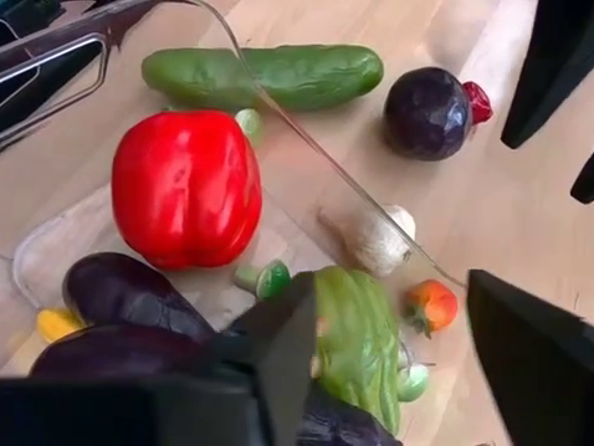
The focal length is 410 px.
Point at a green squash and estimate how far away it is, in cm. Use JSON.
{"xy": [358, 341], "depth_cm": 20.5}
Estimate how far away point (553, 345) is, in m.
0.067
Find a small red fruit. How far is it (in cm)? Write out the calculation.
Position in the image: (430, 297)
Edges: (410, 289), (450, 323)
Size in the image = sqrt((450 - 410)^2 + (323 - 289)^2) = 52 px
Physical size ≈ 3.2 cm
Distance = focal length * physical size / size in the image = 410 * 3.2 / 52 = 25.2 cm
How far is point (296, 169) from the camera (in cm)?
29.1
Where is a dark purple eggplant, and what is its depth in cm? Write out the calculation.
Position in the image: (118, 291)
Edges: (63, 282), (188, 301)
Size in the image = sqrt((188 - 63)^2 + (301 - 282)^2) = 126 px
Physical size ≈ 6.2 cm
Distance = focal length * physical size / size in the image = 410 * 6.2 / 126 = 20.2 cm
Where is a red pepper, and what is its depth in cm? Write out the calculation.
Position in the image: (187, 199)
Edges: (183, 112), (189, 265)
Size in the image = sqrt((189 - 183)^2 + (265 - 112)^2) = 153 px
Physical size ≈ 7.9 cm
Distance = focal length * physical size / size in the image = 410 * 7.9 / 153 = 21.2 cm
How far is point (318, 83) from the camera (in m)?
0.277
